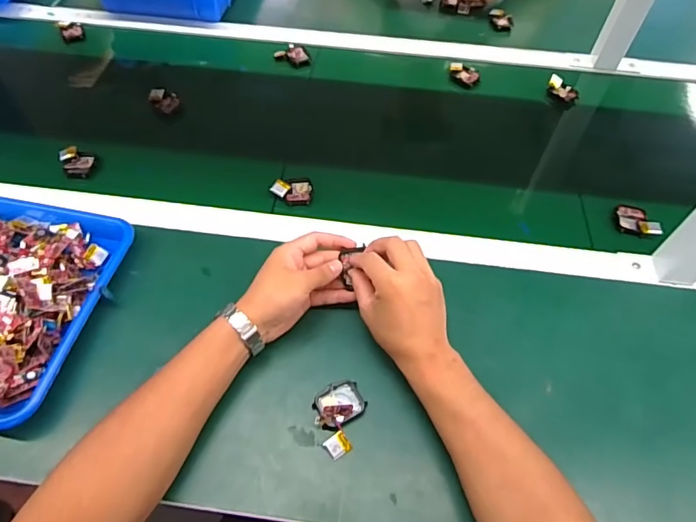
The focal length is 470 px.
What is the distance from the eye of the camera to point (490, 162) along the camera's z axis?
1233 millimetres

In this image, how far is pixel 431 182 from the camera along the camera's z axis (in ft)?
4.37

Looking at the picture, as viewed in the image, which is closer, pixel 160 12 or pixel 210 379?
pixel 210 379

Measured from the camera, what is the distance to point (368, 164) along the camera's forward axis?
4.572 feet

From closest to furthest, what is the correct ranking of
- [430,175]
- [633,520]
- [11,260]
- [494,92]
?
[633,520], [11,260], [494,92], [430,175]

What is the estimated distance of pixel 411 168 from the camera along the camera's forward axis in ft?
4.41

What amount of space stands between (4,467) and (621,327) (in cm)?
63.2

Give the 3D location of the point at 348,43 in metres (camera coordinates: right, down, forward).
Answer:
(0.002, -0.370, 0.803)

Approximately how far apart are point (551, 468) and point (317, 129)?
1171mm

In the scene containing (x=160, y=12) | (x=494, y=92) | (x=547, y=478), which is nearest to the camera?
(x=547, y=478)

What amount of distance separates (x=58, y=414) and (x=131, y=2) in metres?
0.72

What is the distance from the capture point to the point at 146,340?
1.679ft

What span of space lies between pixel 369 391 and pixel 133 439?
0.21m

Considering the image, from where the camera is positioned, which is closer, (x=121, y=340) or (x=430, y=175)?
(x=121, y=340)

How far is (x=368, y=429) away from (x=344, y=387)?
0.152ft

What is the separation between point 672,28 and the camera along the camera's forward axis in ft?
6.67

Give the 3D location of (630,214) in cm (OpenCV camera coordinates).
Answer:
(36.1, -5.9, 60.2)

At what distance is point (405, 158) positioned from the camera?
1343 mm

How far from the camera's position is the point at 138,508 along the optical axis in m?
0.38

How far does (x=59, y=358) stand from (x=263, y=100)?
3.453 ft

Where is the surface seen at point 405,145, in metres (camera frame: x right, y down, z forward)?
(0.161, -0.323, 1.325)

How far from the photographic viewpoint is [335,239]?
0.50 meters

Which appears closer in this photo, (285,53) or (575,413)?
(575,413)
